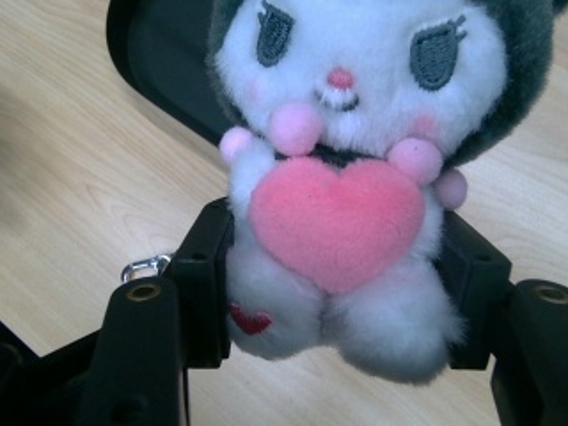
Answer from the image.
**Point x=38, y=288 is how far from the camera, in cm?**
Point x=38, y=288 sits about 33.5 cm away.

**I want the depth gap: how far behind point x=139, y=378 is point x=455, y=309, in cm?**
Roughly 2.5 cm.

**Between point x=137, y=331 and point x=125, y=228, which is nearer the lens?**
I'd say point x=137, y=331.

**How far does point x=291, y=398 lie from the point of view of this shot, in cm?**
It's 28.4 cm away.

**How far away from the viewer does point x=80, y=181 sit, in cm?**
34.0 cm, roughly.

